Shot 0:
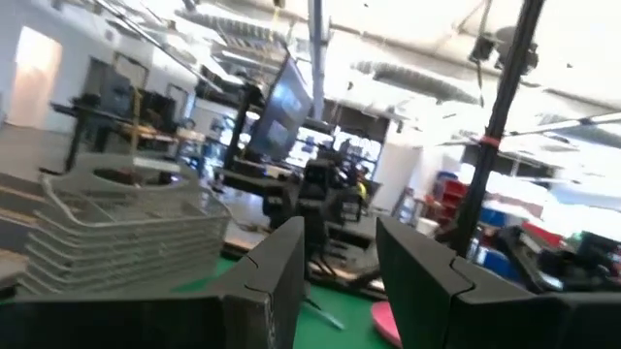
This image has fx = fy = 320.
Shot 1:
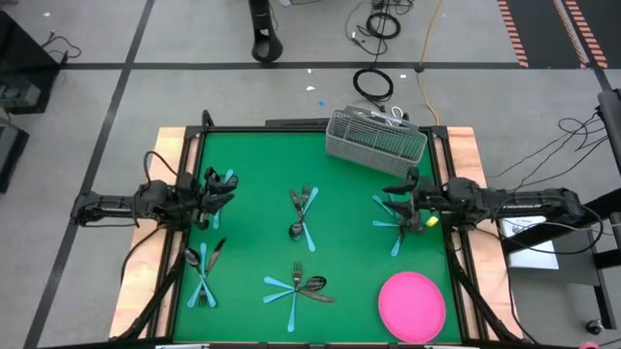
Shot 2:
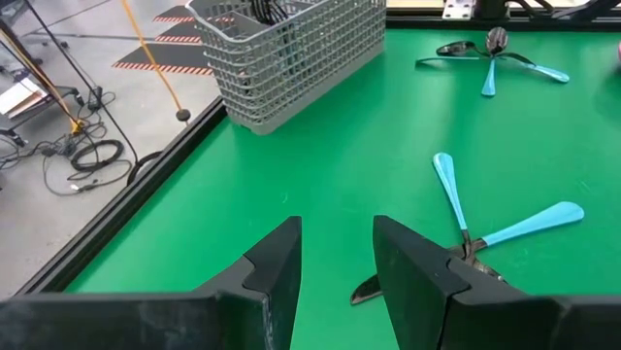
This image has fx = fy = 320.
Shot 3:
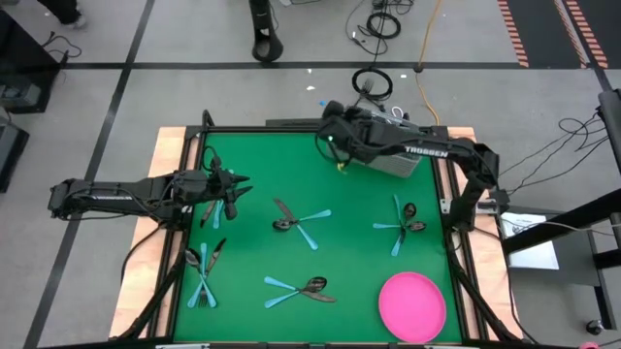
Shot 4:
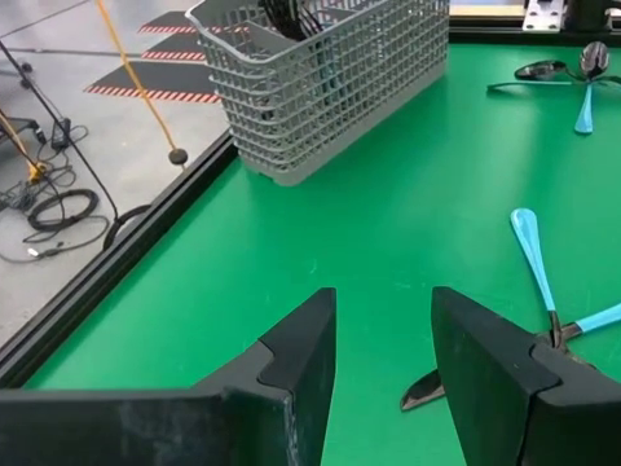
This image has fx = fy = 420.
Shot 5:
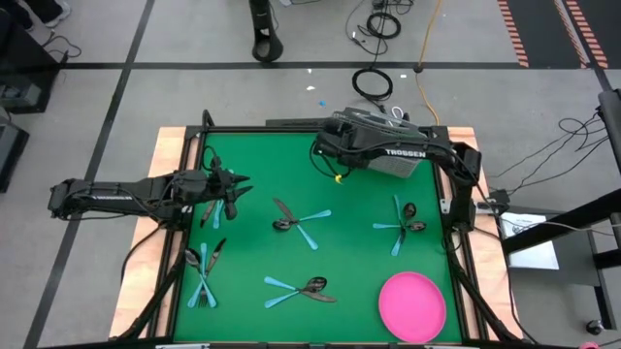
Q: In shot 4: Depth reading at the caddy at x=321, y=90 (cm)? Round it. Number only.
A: 41
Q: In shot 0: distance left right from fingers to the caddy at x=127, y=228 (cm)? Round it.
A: left: 26
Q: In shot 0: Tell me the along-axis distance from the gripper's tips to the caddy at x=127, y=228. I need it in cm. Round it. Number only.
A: 27
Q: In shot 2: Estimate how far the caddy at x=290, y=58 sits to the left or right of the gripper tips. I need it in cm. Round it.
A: left: 4
